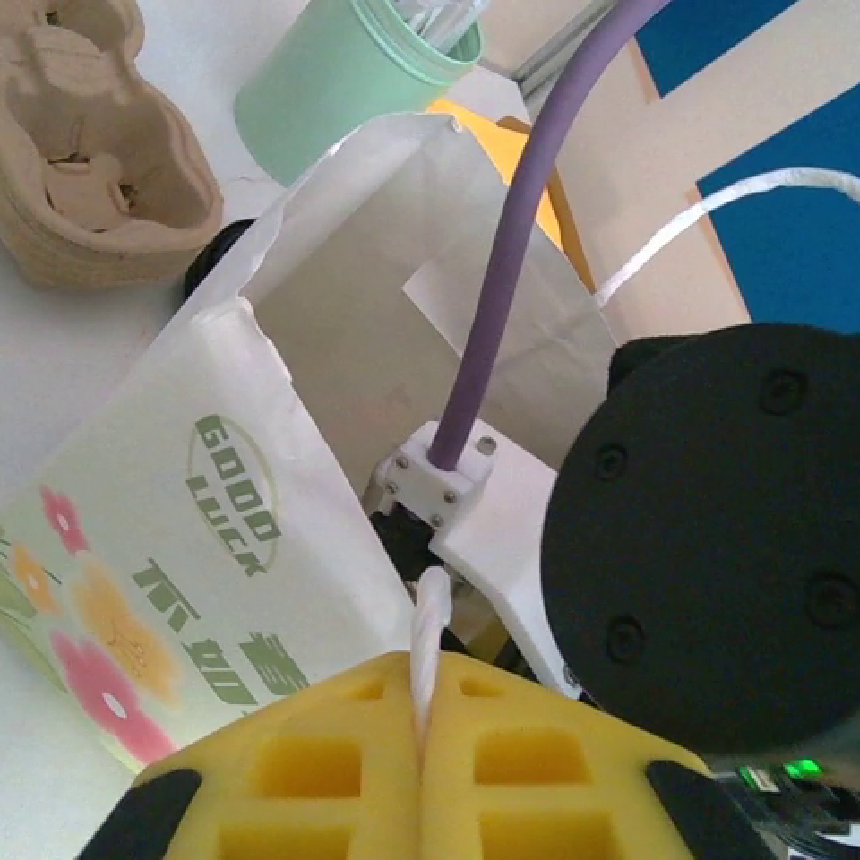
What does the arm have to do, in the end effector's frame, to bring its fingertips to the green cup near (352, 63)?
Left: 0.042 m, up: 0.088 m, forward: 0.432 m
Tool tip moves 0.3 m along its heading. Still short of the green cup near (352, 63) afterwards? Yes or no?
Yes
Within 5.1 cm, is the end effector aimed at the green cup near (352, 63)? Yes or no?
No
